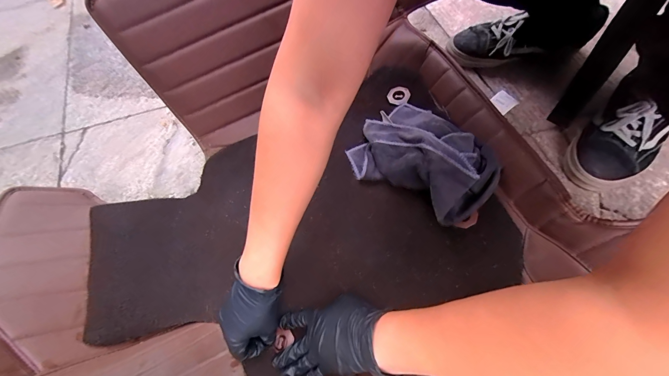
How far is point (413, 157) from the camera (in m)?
0.431
